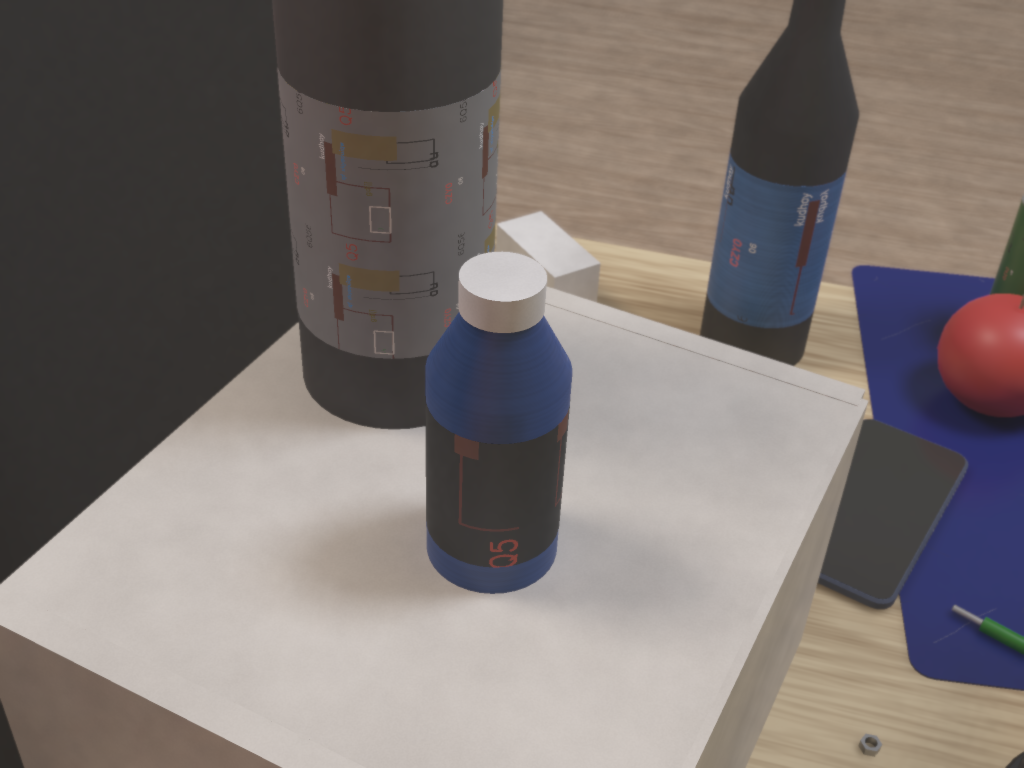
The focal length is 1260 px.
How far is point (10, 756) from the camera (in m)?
0.771
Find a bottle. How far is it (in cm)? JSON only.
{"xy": [496, 430], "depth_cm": 43.7}
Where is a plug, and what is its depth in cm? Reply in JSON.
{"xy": [994, 630], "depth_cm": 70.0}
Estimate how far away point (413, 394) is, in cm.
55.2
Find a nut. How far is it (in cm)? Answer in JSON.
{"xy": [868, 749], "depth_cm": 64.0}
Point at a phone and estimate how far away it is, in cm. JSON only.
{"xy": [887, 512], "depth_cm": 76.8}
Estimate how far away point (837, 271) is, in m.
2.470
